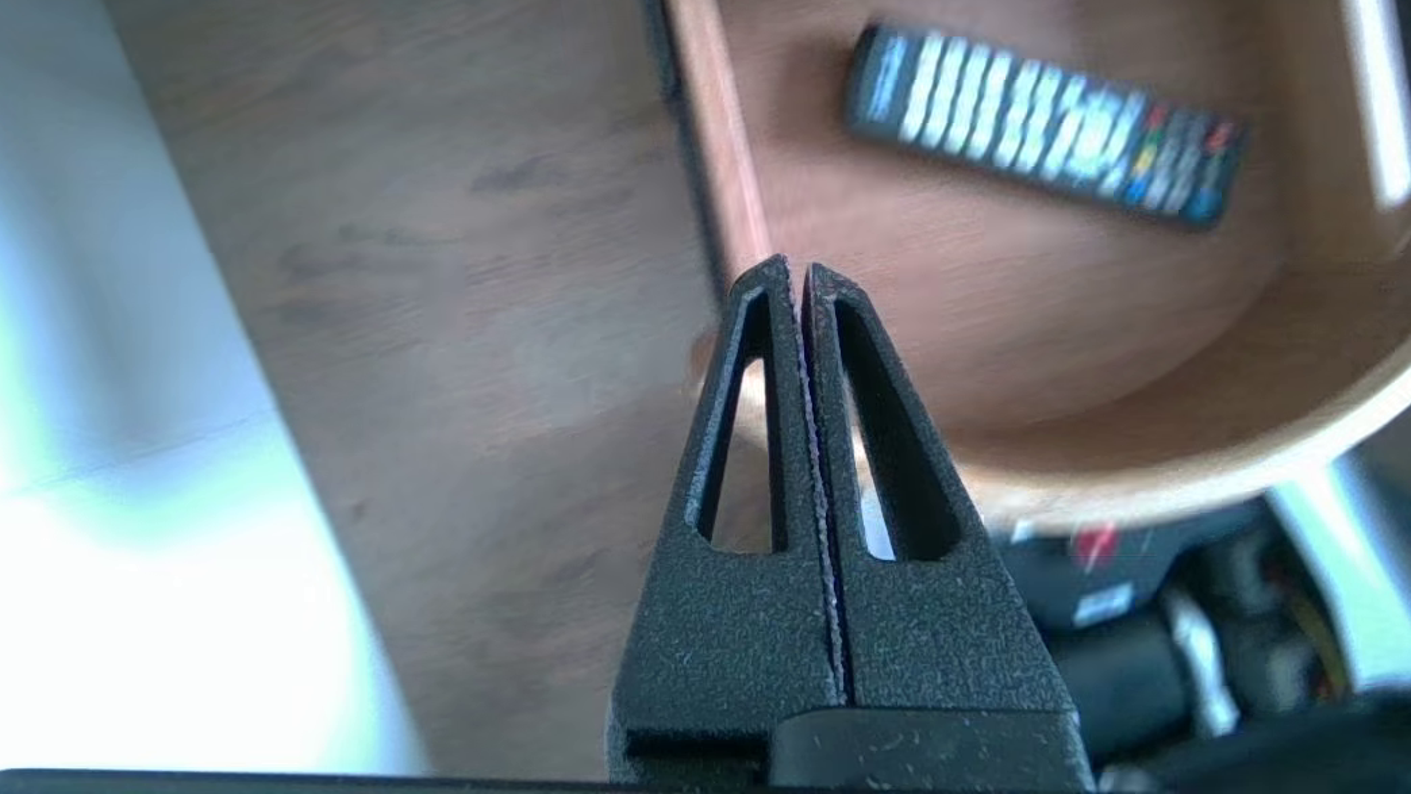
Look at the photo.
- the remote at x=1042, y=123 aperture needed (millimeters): 53
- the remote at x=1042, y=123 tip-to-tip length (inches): 7.2
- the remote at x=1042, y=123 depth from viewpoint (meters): 0.393
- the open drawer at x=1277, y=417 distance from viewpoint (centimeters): 33.6
